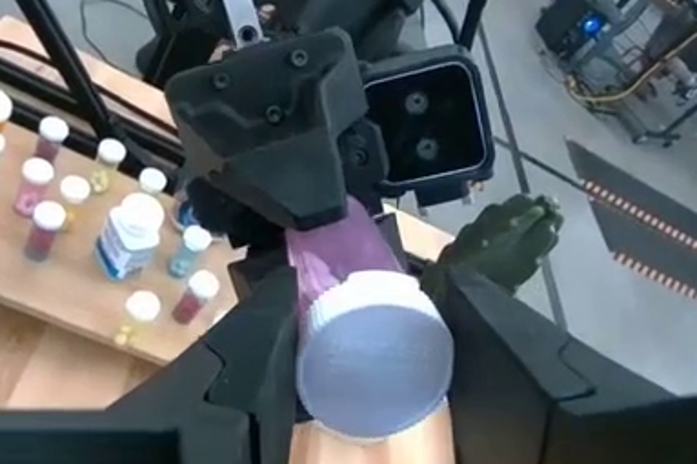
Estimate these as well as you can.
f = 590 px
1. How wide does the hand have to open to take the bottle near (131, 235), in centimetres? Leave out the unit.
5
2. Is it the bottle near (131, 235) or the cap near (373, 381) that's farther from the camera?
bottle
